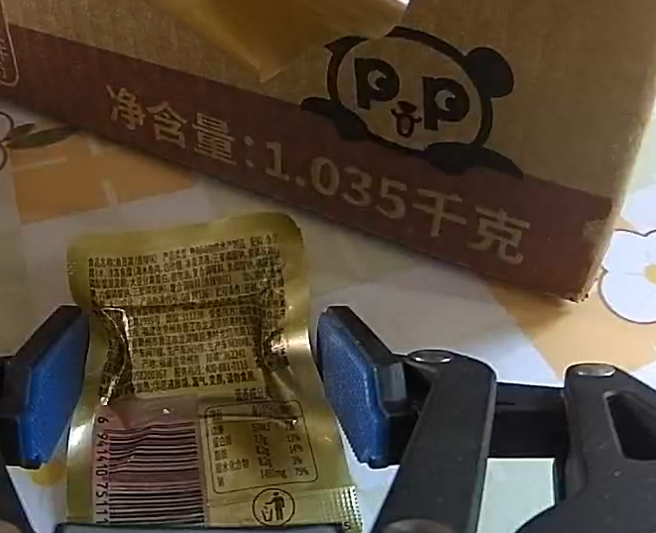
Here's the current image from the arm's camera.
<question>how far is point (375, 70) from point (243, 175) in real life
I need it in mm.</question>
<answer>59 millimeters</answer>
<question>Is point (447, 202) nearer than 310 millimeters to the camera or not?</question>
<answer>yes</answer>
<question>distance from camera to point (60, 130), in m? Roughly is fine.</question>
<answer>0.24 meters</answer>
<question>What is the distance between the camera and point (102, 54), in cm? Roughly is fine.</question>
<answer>21 centimeters</answer>
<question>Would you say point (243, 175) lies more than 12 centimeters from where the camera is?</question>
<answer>yes</answer>
